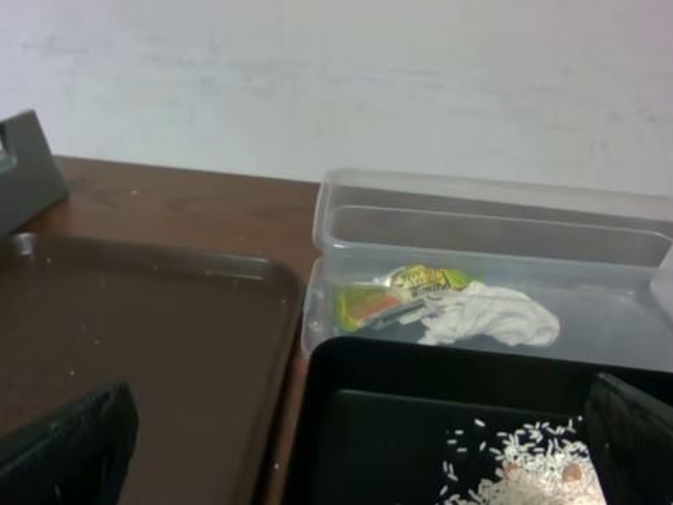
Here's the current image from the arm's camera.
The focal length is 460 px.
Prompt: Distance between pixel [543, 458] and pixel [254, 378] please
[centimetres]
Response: In the real scene, pixel [543, 458] and pixel [254, 378] are separated by 19 cm, point to point.

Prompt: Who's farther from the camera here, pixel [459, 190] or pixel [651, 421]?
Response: Of pixel [459, 190] and pixel [651, 421], the one farther from the camera is pixel [459, 190].

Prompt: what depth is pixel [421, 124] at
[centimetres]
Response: The range from the camera to pixel [421, 124] is 57 cm.

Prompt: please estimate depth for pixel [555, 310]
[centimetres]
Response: From where the picture was taken, pixel [555, 310] is about 32 cm away.

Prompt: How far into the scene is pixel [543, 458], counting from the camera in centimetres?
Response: From where the picture was taken, pixel [543, 458] is about 27 cm away.

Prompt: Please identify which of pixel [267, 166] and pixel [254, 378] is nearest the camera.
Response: When pixel [267, 166] and pixel [254, 378] are compared by distance to the camera, the closer is pixel [254, 378].

